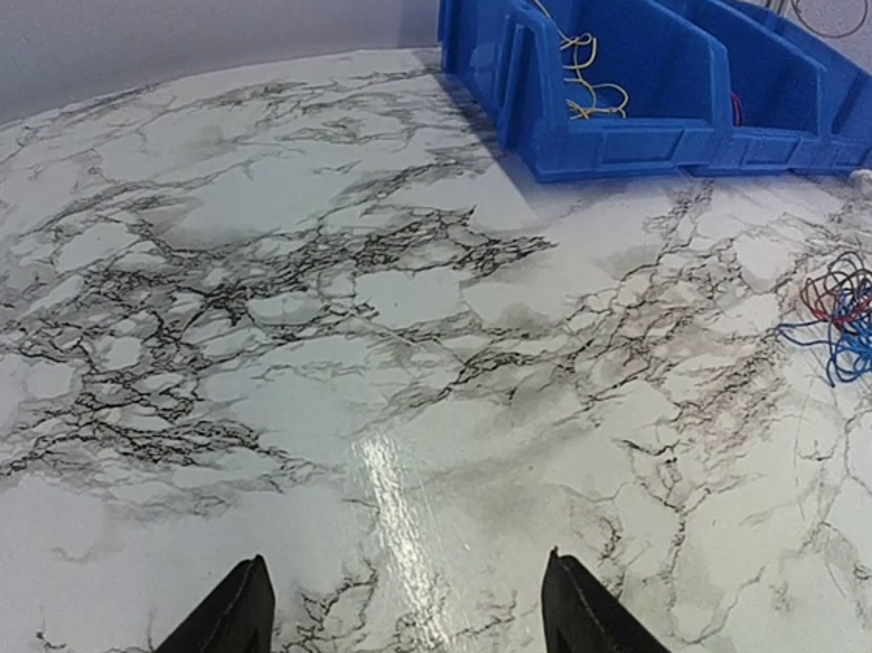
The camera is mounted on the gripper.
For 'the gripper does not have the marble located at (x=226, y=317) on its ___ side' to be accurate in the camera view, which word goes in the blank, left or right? Right
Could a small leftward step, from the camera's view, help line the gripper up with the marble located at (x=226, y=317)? Yes
